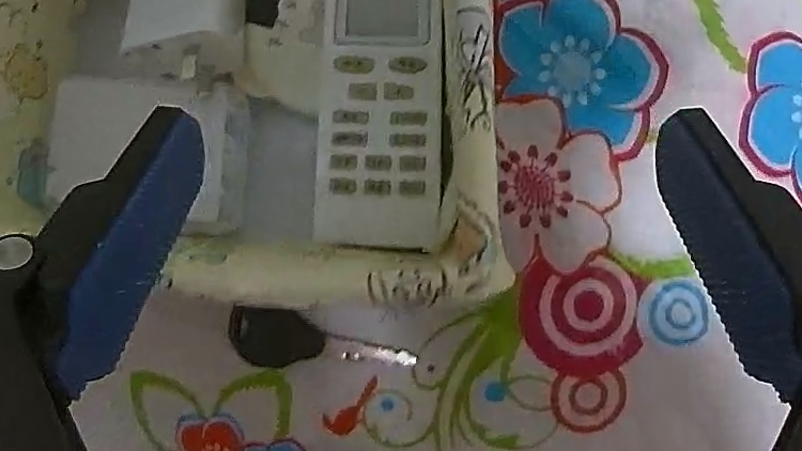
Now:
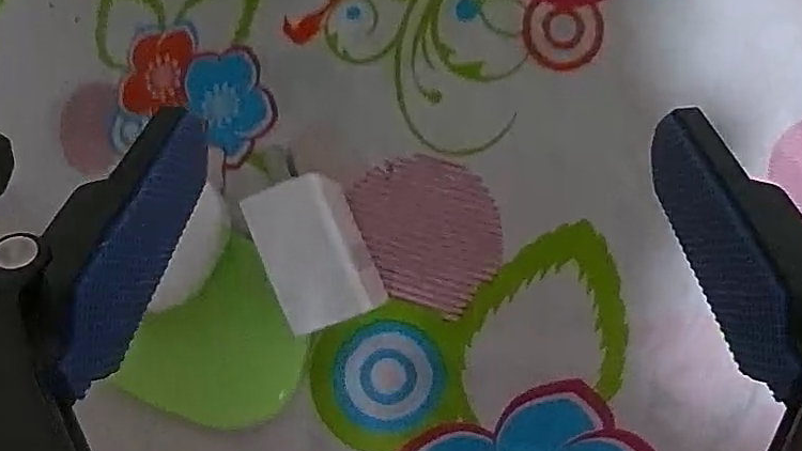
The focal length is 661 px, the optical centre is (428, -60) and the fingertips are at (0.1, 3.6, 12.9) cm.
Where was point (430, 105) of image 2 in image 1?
out of view
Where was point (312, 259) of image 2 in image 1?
out of view
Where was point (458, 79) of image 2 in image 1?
out of view
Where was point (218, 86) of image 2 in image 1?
out of view
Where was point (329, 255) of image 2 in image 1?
out of view
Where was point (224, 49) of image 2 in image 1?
[270, 441]
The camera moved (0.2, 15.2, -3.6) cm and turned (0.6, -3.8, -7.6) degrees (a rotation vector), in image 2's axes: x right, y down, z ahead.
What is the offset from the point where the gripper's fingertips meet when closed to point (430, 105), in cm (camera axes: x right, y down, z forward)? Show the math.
Match in image 1: out of view, so can't triangulate
Depth by eye ≈ 22.6 cm
Right of the camera ≈ 0.1 cm
Down from the camera ≈ 5.8 cm
Offset = (right, down, depth) - fingertips = (0.1, 5.8, 22.6) - (0.1, 3.6, 12.9) = (0.0, 2.2, 9.7) cm
Between the fingers? no
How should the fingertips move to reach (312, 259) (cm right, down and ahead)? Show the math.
Match in image 1: out of view, so can't triangulate
Depth by eye ≈ 17.0 cm
Right of the camera ≈ -3.3 cm
Down from the camera ≈ 9.1 cm
Offset = (right, down, depth) - fingertips = (-3.3, 9.1, 17.0) - (0.1, 3.6, 12.9) = (-3.4, 5.5, 4.1) cm
Between the fingers? no
